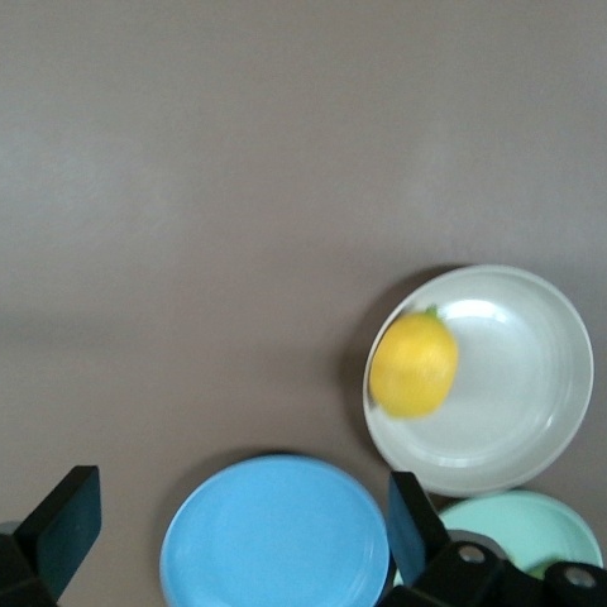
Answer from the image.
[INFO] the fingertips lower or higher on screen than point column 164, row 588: higher
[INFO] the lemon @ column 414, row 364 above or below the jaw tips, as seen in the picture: above
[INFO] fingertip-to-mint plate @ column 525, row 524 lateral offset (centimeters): right: 24
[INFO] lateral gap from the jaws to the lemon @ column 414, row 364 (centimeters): right: 11
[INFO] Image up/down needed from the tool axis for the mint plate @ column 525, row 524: down
